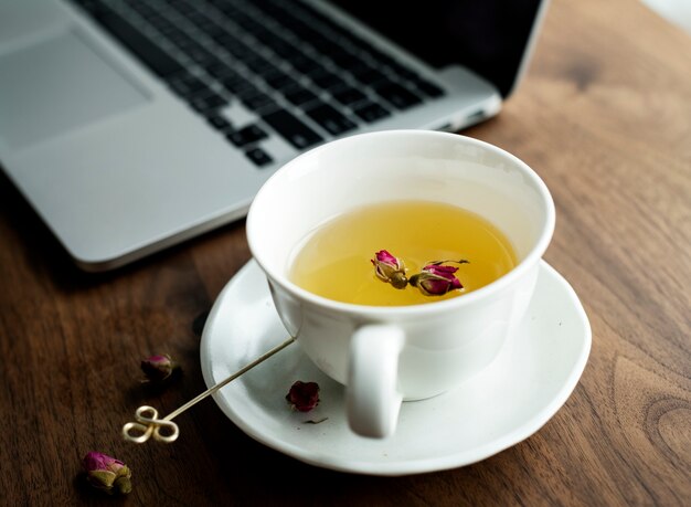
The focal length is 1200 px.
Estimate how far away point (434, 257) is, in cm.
46.1
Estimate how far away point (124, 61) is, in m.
0.713
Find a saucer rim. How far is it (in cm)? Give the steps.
Position in the image: (402, 465)
Edges: (216, 402), (571, 392)
Span in the image = sqrt((571 - 216)**2 + (402 - 392)**2) = 355 px
Real span ~ 12.0 cm
Depth = focal length * real span / span in the image = 1200 * 12.0 / 355 = 40.6 cm
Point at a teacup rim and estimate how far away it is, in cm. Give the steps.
Position in the image: (421, 306)
Edges: (255, 260), (555, 220)
Span in the image = sqrt((555 - 255)**2 + (260 - 220)**2) = 303 px
Real span ~ 10.0 cm
Depth = focal length * real span / span in the image = 1200 * 10.0 / 303 = 39.6 cm
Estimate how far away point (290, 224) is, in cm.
45.9
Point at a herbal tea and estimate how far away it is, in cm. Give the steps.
Position in the image: (402, 254)
Edges: (291, 263), (512, 247)
Span in the image = sqrt((512 - 291)**2 + (263 - 247)**2) = 222 px
Real span ~ 8.5 cm
Depth = focal length * real span / span in the image = 1200 * 8.5 / 222 = 45.9 cm
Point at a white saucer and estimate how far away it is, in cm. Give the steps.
Position in the image: (420, 423)
Edges: (208, 383), (572, 387)
Span in the image = sqrt((572 - 208)**2 + (387 - 383)**2) = 364 px
Real span ~ 13.1 cm
Depth = focal length * real span / span in the image = 1200 * 13.1 / 364 = 43.2 cm
